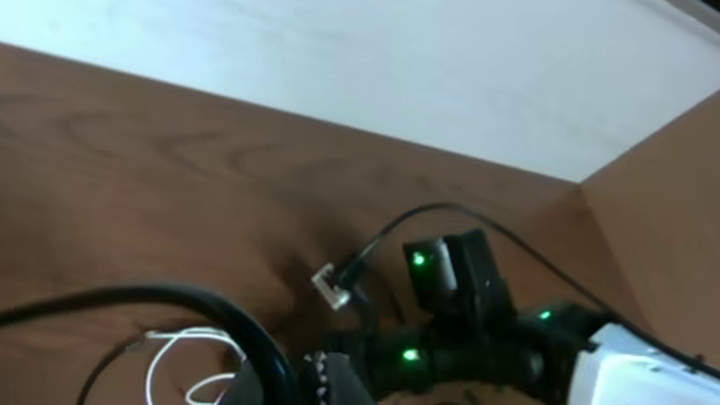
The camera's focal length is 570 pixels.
Would you say point [109, 250] or point [67, 351] is farther from the camera? Return JSON. -> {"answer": "point [109, 250]"}
Would you say point [626, 121] or point [596, 351] is farther from the camera? Return JSON. -> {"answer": "point [626, 121]"}
Would you say point [252, 48] or point [474, 309] is farther from the camera? Return JSON. -> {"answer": "point [252, 48]"}
Distance of point [271, 180] from the lens in cm? Return JSON. -> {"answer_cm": 72.3}
Work out how far point [67, 351] is from point [109, 250]. [cm] Return JSON. -> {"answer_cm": 10.9}
How long would a straight line from point [252, 48] to point [474, 309] be in cm? Return JSON. -> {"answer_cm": 42.1}
